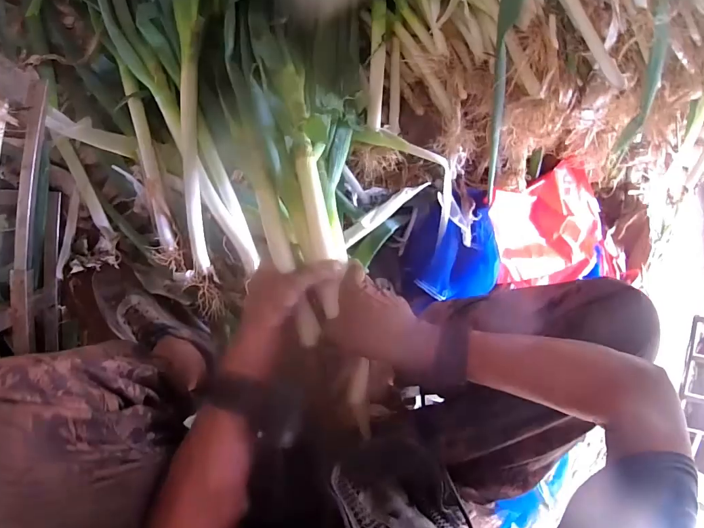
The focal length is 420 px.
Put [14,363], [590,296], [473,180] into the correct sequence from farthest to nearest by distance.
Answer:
[473,180], [590,296], [14,363]

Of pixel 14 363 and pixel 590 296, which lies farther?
pixel 590 296

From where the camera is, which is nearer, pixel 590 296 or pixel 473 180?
pixel 590 296

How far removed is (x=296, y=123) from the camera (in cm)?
53.0

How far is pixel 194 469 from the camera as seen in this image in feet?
1.024

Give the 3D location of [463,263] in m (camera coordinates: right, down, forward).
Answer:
(0.195, 0.000, 0.708)

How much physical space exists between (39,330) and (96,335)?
0.109 metres

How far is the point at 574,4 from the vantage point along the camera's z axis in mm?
436

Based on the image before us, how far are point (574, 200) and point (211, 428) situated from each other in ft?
2.819

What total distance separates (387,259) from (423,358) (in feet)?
1.243

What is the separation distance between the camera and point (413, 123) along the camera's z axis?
2.430 ft

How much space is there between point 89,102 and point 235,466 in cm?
62.7

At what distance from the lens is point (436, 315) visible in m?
0.581

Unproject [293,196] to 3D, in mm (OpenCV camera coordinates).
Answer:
(-72, -85, 514)

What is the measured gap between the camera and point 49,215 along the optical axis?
53.4 centimetres

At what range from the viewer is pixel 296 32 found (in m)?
0.597

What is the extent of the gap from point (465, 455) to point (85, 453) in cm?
35.0

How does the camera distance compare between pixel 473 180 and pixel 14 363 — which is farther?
pixel 473 180

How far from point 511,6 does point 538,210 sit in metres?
0.439

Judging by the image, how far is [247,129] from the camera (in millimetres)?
534

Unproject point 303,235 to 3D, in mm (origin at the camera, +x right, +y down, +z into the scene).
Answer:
(-58, -35, 502)

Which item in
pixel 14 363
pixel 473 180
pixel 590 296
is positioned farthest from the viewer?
pixel 473 180

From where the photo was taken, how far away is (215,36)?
57.8cm
